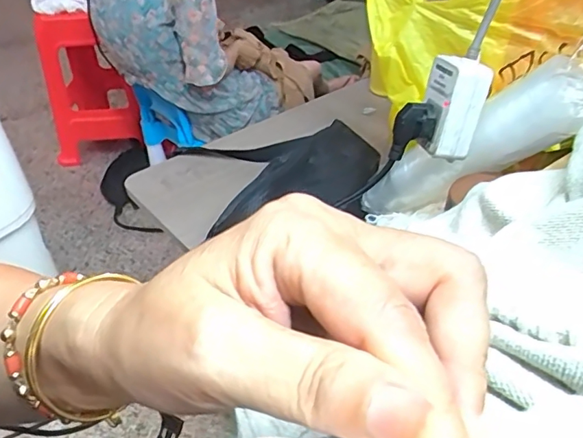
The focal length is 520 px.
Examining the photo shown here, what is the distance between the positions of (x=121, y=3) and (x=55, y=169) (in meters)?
0.81

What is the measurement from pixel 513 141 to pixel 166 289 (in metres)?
0.42

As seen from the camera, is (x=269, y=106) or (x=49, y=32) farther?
(x=49, y=32)

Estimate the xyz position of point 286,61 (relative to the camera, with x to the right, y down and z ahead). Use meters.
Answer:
(-0.015, -0.455, 1.507)

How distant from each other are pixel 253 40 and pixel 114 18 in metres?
0.42

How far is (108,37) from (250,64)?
1.265 ft

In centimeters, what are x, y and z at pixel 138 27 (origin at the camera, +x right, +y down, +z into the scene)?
(-35.4, -44.4, 120.9)

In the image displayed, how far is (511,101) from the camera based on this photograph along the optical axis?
48.0 centimetres

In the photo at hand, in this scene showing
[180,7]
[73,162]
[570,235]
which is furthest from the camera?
[73,162]

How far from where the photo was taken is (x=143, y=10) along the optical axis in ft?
3.89

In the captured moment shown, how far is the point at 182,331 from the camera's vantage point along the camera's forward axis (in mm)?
133

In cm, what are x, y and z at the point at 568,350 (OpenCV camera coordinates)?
(9.8, 4.7, 18.5)

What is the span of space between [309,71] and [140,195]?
0.99 metres

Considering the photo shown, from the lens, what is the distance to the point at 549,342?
0.19m

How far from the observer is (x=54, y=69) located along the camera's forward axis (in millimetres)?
1681

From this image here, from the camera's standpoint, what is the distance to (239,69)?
4.771 feet

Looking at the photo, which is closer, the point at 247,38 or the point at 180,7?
the point at 180,7

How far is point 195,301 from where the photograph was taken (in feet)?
0.45

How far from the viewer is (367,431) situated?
11.2 cm

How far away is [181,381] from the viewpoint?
131 mm

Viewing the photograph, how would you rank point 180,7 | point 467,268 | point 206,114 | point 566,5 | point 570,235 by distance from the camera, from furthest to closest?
1. point 206,114
2. point 180,7
3. point 566,5
4. point 570,235
5. point 467,268

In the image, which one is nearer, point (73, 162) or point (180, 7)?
point (180, 7)

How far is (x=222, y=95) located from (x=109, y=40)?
11.92 inches
